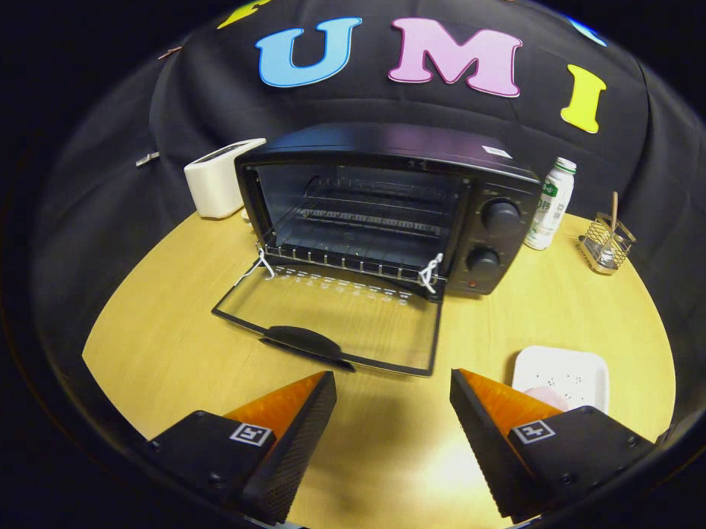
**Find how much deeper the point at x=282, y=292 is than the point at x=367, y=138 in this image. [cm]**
about 9 cm

